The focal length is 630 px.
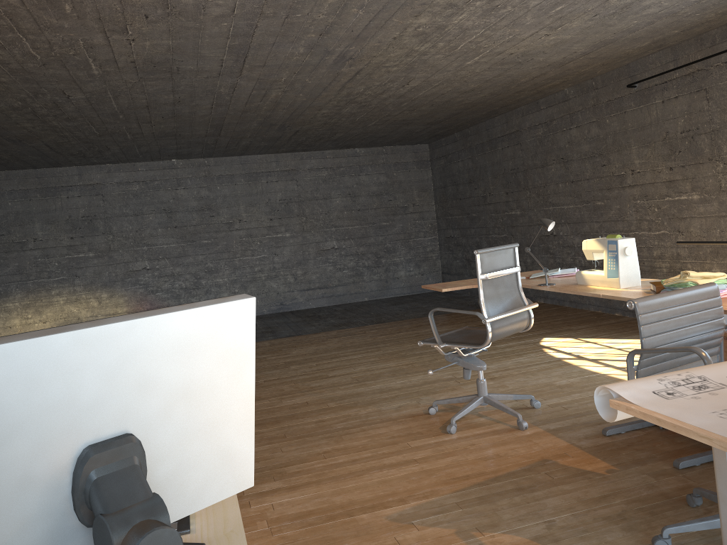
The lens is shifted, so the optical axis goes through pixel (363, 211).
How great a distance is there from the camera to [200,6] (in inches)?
137

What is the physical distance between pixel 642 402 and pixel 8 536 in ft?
4.25

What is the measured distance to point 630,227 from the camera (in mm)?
6285

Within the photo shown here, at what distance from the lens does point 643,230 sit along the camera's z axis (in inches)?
240

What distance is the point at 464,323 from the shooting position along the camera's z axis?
22.9 ft

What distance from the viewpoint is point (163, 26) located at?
376 cm

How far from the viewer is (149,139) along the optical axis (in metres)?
7.71

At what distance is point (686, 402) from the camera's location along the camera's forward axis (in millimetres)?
1438

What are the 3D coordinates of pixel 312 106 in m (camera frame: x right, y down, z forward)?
(-0.54, -1.12, 6.64)

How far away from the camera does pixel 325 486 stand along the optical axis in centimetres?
296

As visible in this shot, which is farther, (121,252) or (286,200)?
(286,200)

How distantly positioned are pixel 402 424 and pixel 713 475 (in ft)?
5.44

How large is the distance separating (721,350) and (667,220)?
3659 millimetres

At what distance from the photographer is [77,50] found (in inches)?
159

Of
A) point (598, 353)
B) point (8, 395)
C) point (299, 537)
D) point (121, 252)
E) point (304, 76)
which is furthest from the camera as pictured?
point (121, 252)

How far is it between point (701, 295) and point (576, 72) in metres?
4.35

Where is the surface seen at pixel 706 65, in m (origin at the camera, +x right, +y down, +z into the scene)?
(2.86, -1.22, 5.23)

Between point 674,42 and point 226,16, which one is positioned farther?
point 674,42

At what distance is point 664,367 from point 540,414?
1537 mm

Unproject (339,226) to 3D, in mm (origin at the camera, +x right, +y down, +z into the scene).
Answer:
(-401, 242, 10560)

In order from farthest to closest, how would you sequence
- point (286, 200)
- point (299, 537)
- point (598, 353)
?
point (286, 200) → point (598, 353) → point (299, 537)

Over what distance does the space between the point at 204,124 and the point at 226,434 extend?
6.47m
